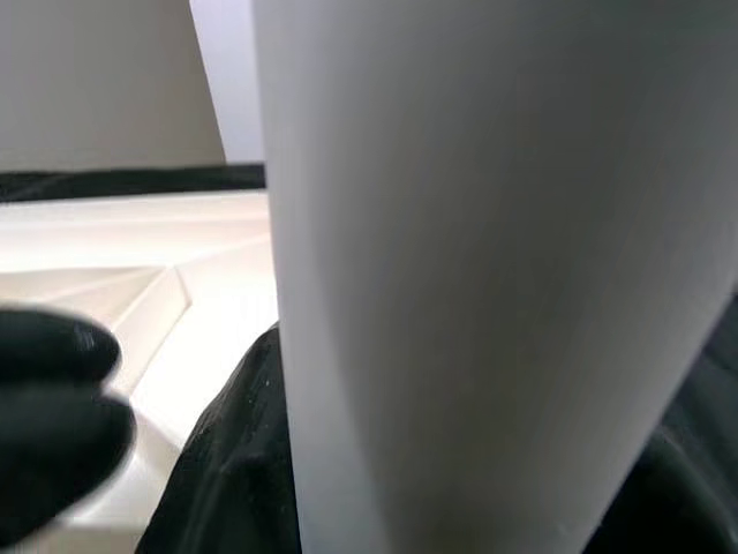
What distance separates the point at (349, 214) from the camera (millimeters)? Its depth is about 53 millimeters.
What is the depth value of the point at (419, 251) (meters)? That's 0.05 meters.
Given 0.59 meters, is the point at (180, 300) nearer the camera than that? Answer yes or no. Yes
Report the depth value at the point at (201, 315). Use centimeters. Estimated at 28 centimeters.
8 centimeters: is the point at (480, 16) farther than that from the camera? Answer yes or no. No
